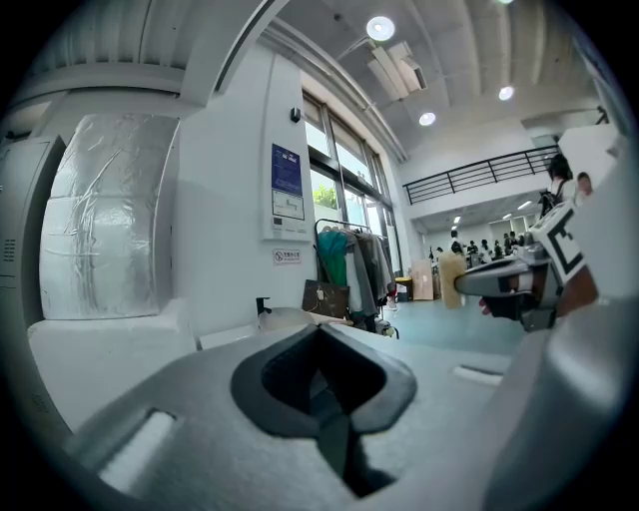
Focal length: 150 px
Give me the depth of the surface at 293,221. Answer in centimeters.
114.8
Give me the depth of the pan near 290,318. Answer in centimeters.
87.8
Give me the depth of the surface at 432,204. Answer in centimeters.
412.9
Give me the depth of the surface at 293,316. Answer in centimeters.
88.7
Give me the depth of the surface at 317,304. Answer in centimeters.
109.5
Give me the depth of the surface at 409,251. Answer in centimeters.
375.9
